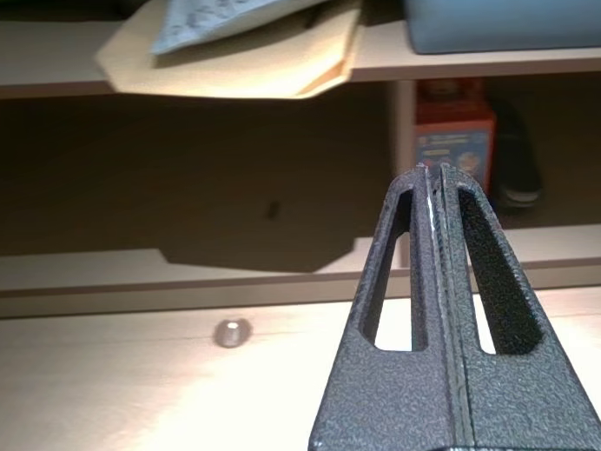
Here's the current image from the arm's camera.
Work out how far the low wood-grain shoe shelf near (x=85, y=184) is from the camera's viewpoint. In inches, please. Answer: 44.9 in.
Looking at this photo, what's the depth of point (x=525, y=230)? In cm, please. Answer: 90.9 cm.
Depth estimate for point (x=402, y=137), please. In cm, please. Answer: 71.7 cm.
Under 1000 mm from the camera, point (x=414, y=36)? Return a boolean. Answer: True
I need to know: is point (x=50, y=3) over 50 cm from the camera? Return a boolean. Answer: True
